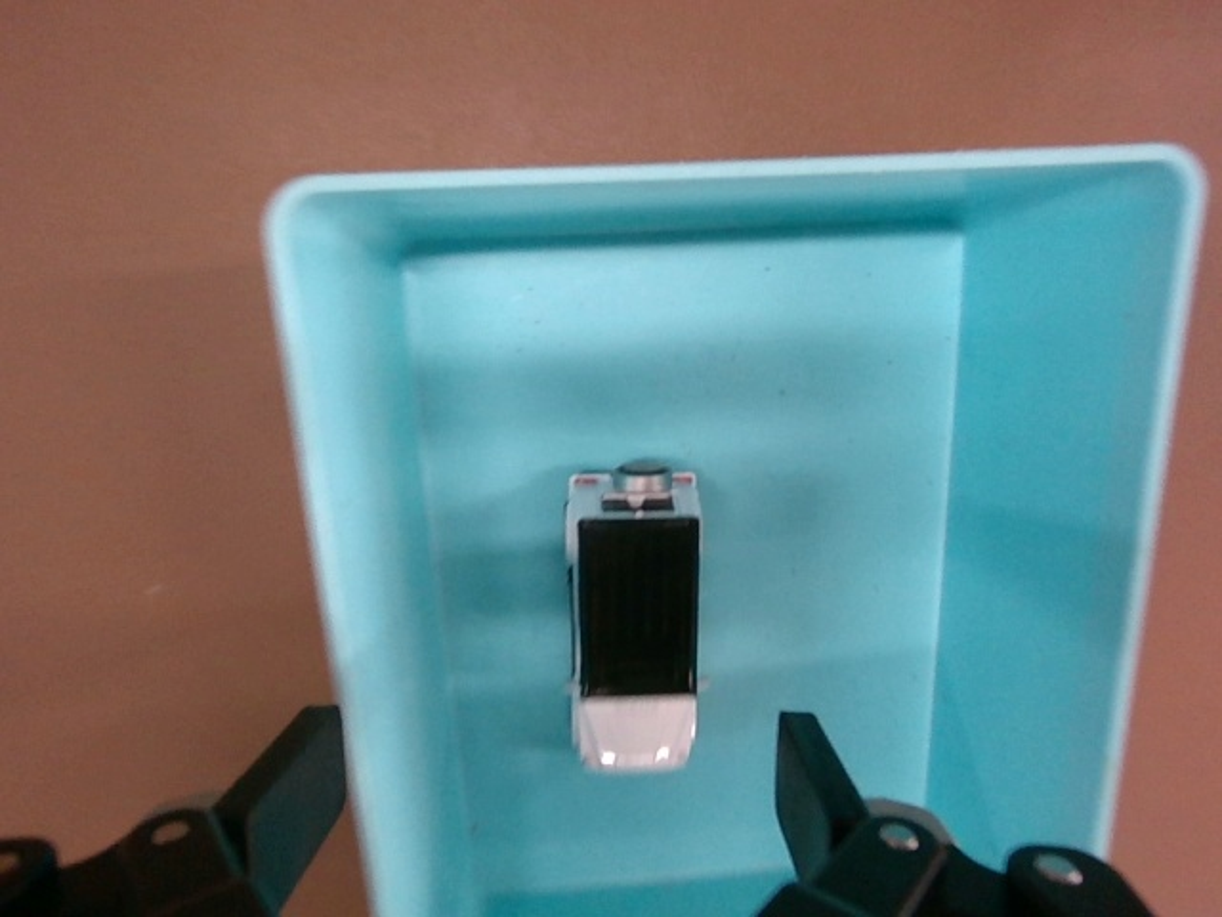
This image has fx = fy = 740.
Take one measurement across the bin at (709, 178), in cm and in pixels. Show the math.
Physical size ≈ 24.0 cm
Edges: (316, 554), (1155, 523)
Size in the image = sqrt((1155 - 316)^2 + (554 - 523)^2) = 840 px
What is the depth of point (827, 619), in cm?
32.8
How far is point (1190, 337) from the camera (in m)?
0.309
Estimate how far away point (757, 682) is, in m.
0.332
